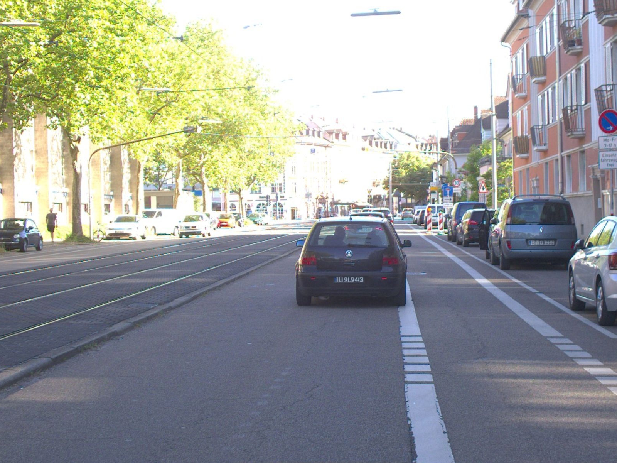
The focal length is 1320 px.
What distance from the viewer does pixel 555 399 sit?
10.6m

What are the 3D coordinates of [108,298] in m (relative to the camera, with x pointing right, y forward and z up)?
(-3.15, 20.79, -1.04)

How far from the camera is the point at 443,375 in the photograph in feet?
39.5

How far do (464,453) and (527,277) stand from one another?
20.7 meters

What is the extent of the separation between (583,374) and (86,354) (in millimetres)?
5005

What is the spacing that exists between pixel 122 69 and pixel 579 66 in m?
18.4

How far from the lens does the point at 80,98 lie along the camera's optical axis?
5863 centimetres

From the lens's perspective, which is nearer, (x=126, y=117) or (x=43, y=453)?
(x=43, y=453)

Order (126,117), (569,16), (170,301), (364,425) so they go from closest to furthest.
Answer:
(364,425), (170,301), (569,16), (126,117)

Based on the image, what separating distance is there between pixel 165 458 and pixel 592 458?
2.65 meters

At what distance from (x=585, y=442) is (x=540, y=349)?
577cm

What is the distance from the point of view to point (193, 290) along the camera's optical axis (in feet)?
75.4

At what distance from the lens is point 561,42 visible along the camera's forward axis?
5747cm

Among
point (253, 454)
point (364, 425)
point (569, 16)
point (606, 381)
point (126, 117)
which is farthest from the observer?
point (126, 117)

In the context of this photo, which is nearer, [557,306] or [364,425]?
[364,425]

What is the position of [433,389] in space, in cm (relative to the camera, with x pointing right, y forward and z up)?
(106, 1123, -133)

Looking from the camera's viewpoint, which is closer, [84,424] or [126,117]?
[84,424]

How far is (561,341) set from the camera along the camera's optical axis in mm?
15231

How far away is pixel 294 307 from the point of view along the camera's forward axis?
20289 mm

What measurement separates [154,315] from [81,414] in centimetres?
789

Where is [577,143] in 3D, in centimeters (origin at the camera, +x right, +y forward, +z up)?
(1095, 5372, 355)

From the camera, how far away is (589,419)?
382 inches

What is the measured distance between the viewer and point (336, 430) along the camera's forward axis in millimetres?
9236
